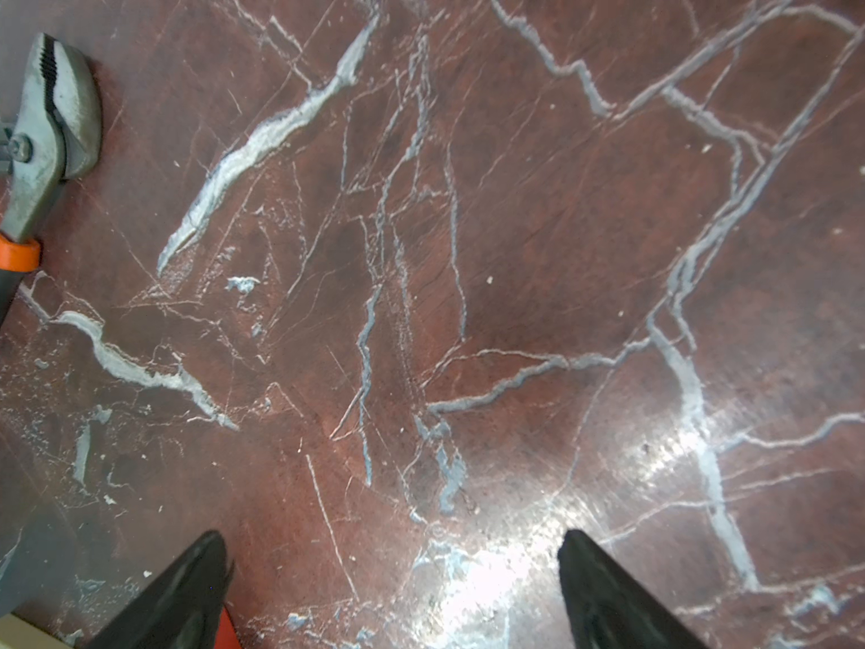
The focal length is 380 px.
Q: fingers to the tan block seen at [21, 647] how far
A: Approx. 270 mm
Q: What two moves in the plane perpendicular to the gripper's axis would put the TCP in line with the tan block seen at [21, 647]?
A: Left 211 mm and down 159 mm
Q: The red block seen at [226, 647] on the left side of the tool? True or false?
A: True
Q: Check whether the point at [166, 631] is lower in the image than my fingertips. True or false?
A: True
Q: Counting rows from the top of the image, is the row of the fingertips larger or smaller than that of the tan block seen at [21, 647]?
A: Smaller
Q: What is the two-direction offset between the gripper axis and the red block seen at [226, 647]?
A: Left 77 mm and down 114 mm
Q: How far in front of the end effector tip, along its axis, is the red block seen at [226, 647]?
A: Approx. 34 mm
